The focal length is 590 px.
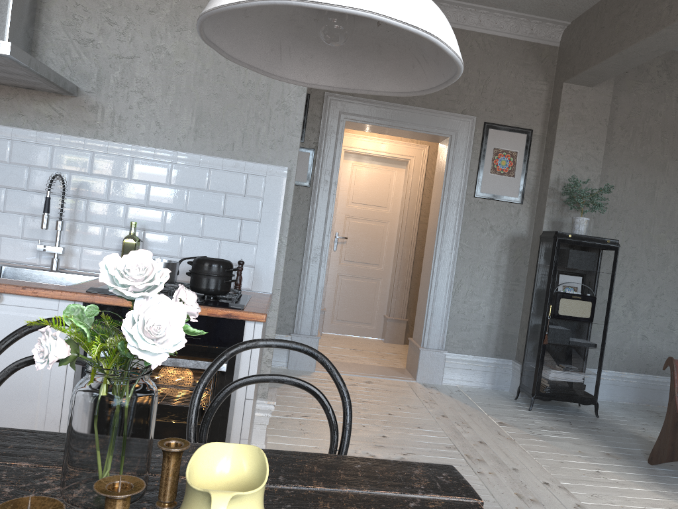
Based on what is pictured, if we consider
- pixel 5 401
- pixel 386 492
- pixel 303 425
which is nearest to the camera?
pixel 386 492

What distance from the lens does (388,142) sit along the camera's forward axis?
6.94 m

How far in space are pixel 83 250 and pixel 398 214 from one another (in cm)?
464

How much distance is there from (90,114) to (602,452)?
146 inches

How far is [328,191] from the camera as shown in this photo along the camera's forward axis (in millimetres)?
5063

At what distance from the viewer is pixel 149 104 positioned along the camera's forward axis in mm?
2984

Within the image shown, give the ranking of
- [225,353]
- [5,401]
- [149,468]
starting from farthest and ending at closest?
[5,401]
[225,353]
[149,468]

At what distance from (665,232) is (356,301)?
3.44 m

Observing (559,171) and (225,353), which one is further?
(559,171)

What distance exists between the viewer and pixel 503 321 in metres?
5.33

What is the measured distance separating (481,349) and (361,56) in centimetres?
461

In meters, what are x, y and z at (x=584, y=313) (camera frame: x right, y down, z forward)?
(1.79, 0.48, 4.77)

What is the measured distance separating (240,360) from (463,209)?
3.30 meters

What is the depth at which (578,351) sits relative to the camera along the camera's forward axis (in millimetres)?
4772

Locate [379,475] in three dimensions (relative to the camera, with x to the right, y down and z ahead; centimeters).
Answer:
(3, 45, 120)

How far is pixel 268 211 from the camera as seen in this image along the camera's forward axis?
3.04 metres

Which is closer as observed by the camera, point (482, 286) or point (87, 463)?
point (87, 463)

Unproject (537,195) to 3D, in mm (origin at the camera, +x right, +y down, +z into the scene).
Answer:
(1569, -531, 5318)

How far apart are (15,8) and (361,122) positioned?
288 cm

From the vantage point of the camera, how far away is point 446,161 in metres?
5.21

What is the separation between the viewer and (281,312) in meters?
5.08

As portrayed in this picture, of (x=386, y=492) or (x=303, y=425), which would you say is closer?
(x=386, y=492)

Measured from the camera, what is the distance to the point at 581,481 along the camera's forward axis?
3326mm
